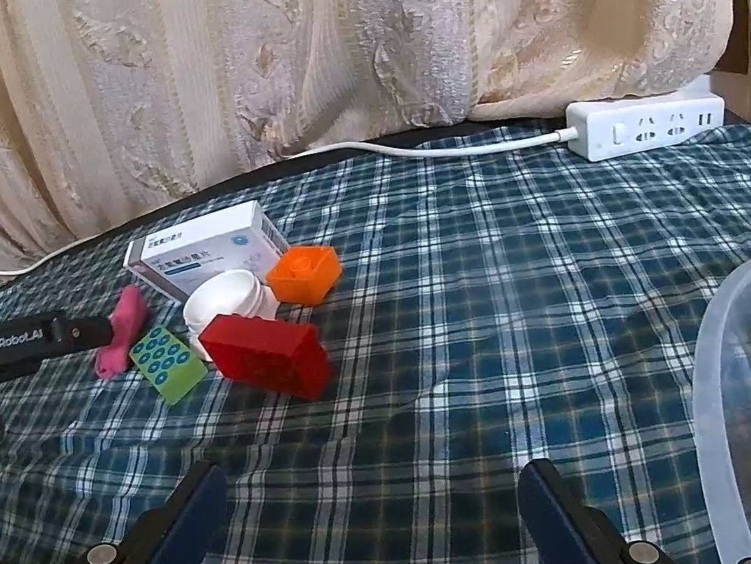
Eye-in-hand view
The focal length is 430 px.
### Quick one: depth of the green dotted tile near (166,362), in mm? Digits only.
229

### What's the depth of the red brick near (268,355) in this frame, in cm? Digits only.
18.9

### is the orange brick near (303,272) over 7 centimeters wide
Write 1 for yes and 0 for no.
0

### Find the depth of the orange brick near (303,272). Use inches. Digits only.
9.6

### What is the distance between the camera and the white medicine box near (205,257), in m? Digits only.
0.249

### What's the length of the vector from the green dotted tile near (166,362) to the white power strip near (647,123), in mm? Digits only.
403

